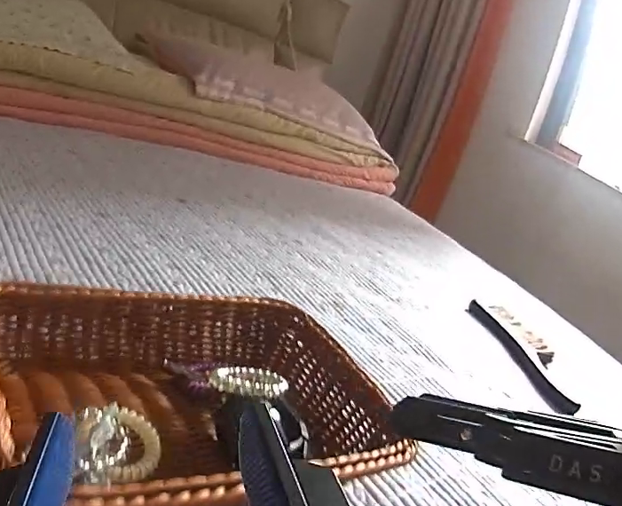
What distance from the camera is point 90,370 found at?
0.365m

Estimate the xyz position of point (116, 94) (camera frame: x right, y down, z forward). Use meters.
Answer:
(-0.417, -0.361, 1.131)

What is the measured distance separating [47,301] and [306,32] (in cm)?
193.4

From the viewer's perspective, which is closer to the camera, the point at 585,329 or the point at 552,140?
the point at 585,329

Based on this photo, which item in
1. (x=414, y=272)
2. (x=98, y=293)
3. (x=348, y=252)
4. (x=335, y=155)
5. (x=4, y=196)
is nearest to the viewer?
(x=98, y=293)

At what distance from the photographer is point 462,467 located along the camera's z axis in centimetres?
48.1

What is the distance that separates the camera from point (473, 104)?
7.337ft

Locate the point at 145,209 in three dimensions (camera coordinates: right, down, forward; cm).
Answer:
(-23.9, -6.6, 77.4)

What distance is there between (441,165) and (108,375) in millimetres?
2112

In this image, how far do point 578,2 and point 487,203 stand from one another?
981mm

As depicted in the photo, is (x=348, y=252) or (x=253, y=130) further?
(x=253, y=130)

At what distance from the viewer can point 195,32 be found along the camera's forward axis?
1741mm

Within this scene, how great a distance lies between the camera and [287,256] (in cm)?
82.6

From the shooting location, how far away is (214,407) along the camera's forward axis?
1.202ft

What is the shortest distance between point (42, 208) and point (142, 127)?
1.975ft

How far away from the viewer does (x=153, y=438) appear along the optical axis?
31.1 cm

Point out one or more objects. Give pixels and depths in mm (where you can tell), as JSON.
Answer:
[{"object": "black strap", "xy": [523, 355], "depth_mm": 842}, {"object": "brown wicker basket", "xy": [160, 315], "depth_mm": 397}, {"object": "clear bead bracelet", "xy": [248, 382]}]

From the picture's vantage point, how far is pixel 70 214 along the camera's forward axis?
0.643m
